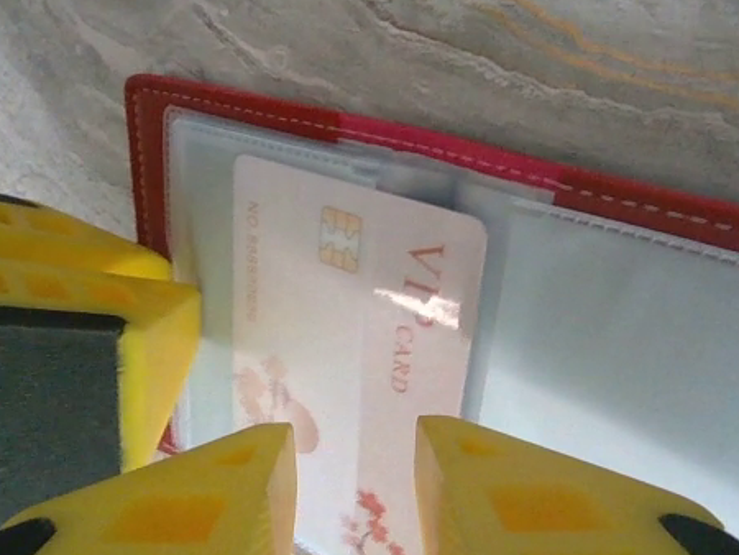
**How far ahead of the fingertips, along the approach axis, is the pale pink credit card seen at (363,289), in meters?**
Something like 0.034 m.

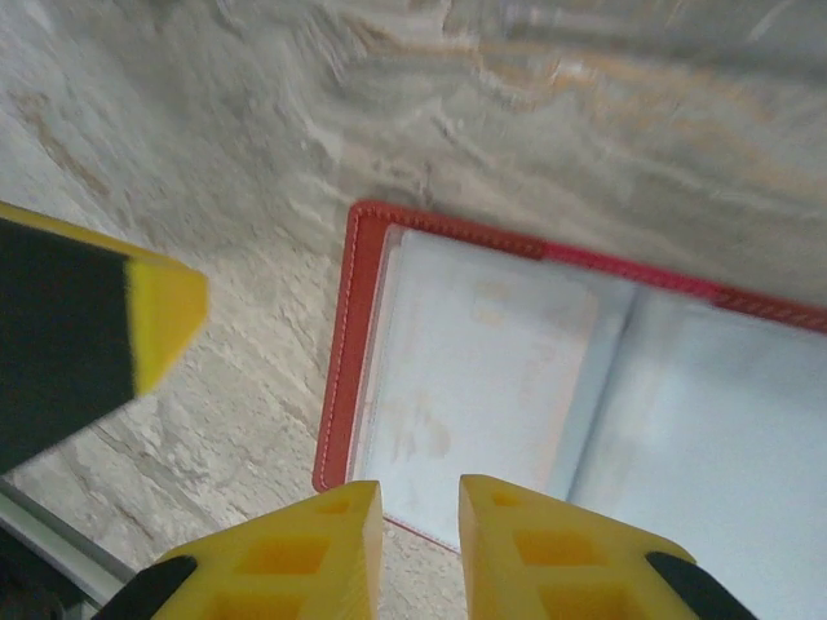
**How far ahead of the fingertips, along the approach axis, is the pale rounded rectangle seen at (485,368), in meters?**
Something like 0.053 m.

